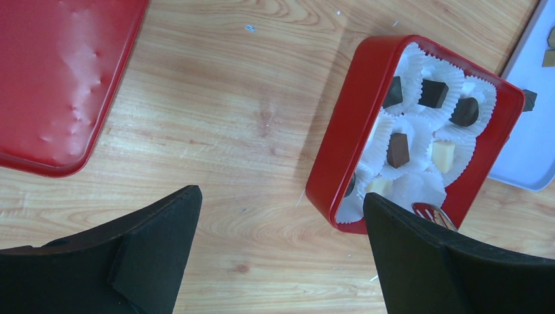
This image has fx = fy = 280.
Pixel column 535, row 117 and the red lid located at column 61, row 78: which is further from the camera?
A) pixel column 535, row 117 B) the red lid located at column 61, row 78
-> A
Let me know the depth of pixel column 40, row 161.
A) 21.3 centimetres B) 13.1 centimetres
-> A
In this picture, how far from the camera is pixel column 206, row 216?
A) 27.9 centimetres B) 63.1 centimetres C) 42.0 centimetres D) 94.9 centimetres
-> A
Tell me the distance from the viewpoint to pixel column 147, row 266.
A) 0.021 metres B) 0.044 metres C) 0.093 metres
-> C
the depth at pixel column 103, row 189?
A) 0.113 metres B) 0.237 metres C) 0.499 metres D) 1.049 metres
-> B
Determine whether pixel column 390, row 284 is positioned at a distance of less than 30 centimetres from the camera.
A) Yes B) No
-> A
